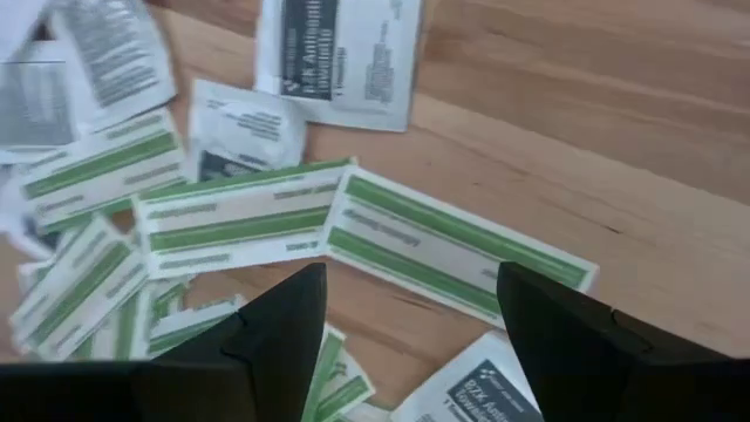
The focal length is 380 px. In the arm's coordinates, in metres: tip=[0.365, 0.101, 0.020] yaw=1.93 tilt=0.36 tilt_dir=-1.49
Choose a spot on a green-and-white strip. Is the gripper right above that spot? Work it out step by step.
Green-and-white strip: pixel (455, 247)
Spot straight below the gripper: (437, 247)
Gap right in the picture ≈ 0.007 m
Gap up in the picture ≈ 0.001 m
Picture right, in the arm's axes = (cos(yaw), sin(yaw)) = (cos(1.93), sin(1.93)) = (-0.352, 0.936)
Picture up, in the arm's axes = (-sin(yaw), cos(yaw)) = (-0.936, -0.352)
Move = gap right * picture right + gap up * picture up = 0.007 * (-0.352, 0.936) + 0.001 * (-0.936, -0.352) = (-0.003, 0.006) m
Target = tip + move = (0.365, 0.101) + (-0.003, 0.006) = (0.362, 0.107) m
Distance to move = sqrt((-0.003)^2 + 0.006^2) = 0.007 m
Lined up (within 0.02 m)? 0.007 < 0.02, so yes
